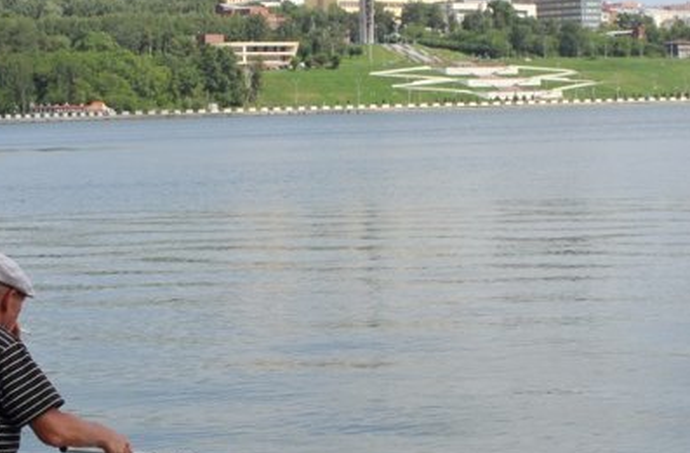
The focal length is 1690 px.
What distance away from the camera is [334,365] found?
1696cm

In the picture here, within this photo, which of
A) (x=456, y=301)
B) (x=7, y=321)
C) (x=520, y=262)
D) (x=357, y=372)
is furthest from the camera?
(x=520, y=262)

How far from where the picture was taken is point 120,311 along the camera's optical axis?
71.0 ft

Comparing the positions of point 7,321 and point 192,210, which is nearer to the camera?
point 7,321

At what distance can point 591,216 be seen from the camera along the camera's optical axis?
120 ft

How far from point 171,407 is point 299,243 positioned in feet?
55.8

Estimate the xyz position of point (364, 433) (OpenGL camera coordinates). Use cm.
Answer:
(15, -165, -1348)

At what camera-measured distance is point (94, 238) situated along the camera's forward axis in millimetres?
34065

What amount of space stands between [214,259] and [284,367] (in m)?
12.0

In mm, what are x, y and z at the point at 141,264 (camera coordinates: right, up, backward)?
(-3407, -642, -28160)

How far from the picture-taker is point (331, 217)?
38.6 m

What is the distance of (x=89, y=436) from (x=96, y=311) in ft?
49.1

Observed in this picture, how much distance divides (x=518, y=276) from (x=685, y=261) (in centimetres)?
306

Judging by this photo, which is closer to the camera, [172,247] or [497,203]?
[172,247]

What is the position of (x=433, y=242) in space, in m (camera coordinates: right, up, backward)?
(1.64, -0.29, -31.34)

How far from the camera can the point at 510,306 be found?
70.2 feet

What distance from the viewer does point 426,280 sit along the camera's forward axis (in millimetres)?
24750

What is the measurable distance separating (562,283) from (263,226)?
13525mm

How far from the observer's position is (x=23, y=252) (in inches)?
1218

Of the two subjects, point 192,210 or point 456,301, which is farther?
point 192,210

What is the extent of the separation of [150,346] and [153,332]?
110 centimetres

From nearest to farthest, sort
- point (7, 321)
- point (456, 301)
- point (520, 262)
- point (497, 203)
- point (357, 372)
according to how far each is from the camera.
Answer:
1. point (7, 321)
2. point (357, 372)
3. point (456, 301)
4. point (520, 262)
5. point (497, 203)

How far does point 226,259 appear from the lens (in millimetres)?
28725
